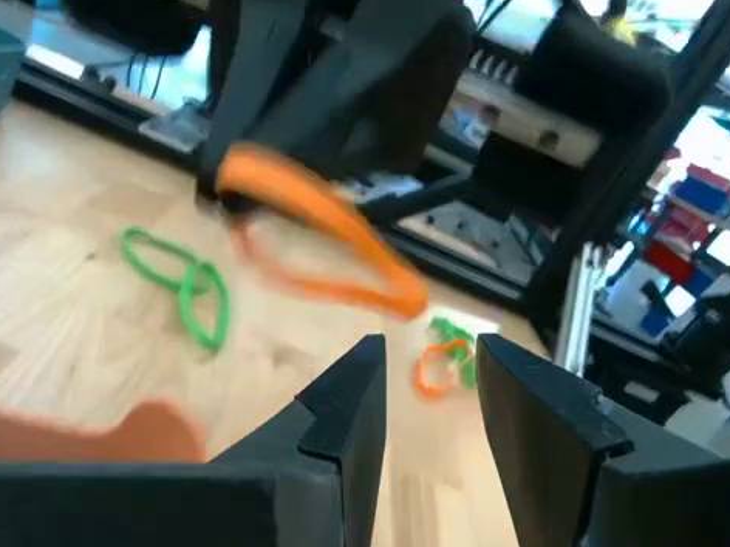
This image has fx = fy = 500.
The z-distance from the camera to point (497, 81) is 0.15 m.
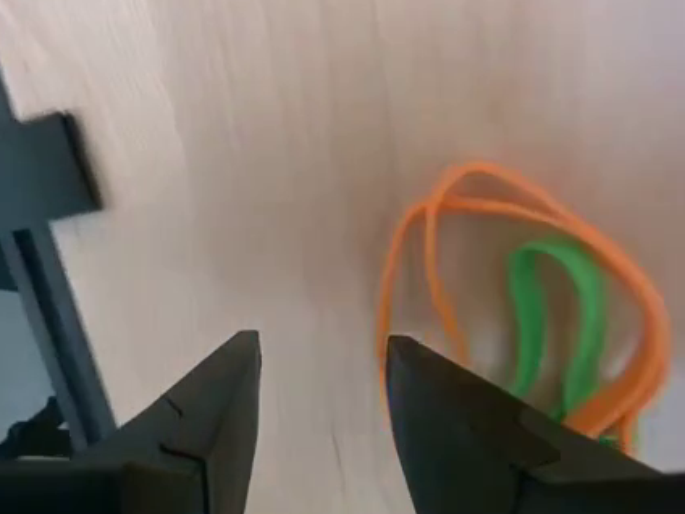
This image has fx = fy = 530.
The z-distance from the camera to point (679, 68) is 0.09 m.
